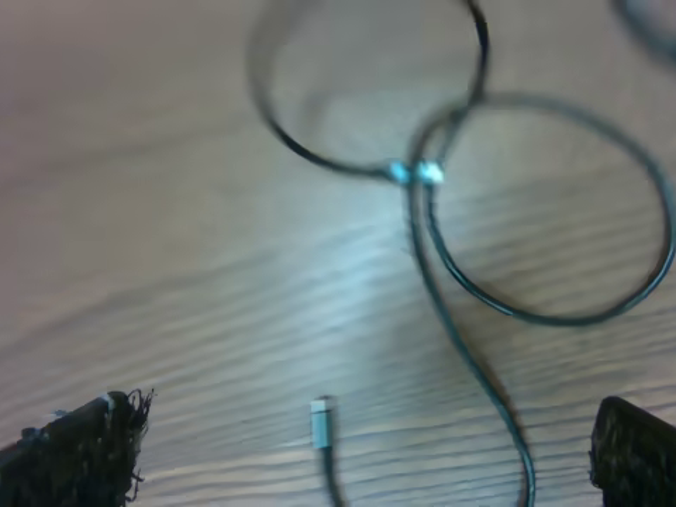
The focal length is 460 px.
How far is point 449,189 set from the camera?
0.27 metres

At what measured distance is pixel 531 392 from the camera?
260 mm

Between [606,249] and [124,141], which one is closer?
[606,249]

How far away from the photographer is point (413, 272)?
0.28 m

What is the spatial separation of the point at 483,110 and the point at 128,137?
0.23m

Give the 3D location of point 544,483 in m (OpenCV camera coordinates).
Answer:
(0.121, 0.135, 0.258)

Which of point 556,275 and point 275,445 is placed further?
point 275,445

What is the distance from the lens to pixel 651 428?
2.90 inches

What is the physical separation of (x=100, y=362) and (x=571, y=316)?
0.30 meters

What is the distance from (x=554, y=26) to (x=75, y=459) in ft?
0.98

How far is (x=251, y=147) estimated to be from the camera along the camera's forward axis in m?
0.30

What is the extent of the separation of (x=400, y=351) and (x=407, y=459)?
0.07 meters

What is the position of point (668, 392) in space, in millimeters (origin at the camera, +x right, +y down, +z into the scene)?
(188, 79, 244)

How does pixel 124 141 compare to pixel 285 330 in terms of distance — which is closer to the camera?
pixel 285 330

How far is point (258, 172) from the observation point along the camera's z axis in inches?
11.65

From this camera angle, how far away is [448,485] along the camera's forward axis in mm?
270

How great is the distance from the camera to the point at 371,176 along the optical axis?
28.1 centimetres

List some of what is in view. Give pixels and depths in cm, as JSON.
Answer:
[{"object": "silver-tipped plug", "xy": [323, 421], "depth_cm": 28.6}, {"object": "crossing", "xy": [420, 173], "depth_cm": 27.4}]
